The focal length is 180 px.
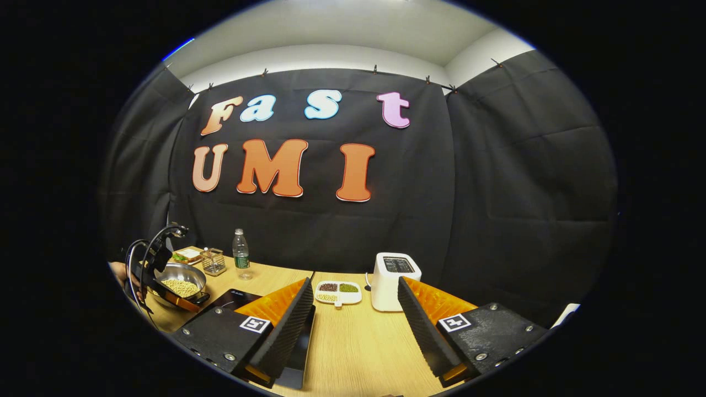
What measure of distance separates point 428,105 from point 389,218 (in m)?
0.76

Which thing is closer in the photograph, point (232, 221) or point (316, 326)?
point (316, 326)

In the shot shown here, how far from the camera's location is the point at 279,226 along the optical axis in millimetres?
757

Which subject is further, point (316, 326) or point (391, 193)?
point (391, 193)

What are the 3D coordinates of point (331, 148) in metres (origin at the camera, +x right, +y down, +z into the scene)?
(-0.100, -0.279, 0.763)

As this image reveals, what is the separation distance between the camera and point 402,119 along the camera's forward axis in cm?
78.4

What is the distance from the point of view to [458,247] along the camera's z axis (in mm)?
721

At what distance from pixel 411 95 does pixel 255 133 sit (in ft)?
2.89

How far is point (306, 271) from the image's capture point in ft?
2.43

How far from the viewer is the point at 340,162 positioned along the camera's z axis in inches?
30.32

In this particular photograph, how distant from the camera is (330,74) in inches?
30.09

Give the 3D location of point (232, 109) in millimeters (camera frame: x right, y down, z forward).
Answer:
(-708, -615, 705)

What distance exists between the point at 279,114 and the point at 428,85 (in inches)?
36.32

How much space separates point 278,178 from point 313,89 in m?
0.58

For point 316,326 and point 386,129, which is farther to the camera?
point 386,129

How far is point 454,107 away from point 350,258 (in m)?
1.13

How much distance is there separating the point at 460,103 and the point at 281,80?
42.64 inches

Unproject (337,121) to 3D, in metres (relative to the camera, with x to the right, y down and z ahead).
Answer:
(-0.076, -0.441, 0.762)

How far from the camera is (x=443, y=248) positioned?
2.581 ft

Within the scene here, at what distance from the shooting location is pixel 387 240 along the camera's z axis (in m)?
0.78

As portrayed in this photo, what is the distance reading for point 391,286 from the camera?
0.41 m
